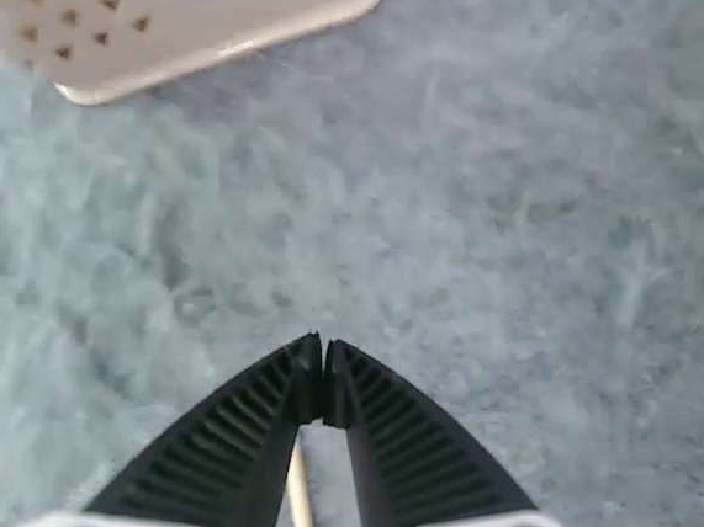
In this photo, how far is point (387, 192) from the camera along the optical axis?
0.209 meters

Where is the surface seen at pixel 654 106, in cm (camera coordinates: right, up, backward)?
(10.3, 5.4, -18.9)

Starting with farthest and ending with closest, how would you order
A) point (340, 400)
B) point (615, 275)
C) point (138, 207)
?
point (138, 207) > point (615, 275) > point (340, 400)

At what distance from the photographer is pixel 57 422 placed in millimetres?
232

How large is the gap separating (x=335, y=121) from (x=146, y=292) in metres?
0.103

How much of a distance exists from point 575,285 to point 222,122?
149 millimetres

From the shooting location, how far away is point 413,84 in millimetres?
209

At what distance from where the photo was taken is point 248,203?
221mm

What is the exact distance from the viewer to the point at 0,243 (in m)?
0.247

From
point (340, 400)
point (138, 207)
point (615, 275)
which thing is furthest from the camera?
point (138, 207)

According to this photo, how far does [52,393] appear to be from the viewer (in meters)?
0.233

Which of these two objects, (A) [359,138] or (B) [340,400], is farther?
(A) [359,138]

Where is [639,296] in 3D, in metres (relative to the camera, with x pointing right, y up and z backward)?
(0.096, -0.011, -0.185)

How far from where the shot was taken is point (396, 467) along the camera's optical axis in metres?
0.093

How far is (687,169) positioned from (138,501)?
0.188m

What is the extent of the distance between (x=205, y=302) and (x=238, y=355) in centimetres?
2.5

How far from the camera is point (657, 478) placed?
0.179 metres

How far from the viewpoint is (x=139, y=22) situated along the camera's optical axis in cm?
19.4

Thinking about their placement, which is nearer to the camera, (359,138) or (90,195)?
(359,138)

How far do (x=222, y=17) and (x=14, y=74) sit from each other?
118 millimetres

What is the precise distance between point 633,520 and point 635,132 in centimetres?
12.9

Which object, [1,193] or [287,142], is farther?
[1,193]

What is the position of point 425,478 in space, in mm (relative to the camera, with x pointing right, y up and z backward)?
(12, -35, -90)
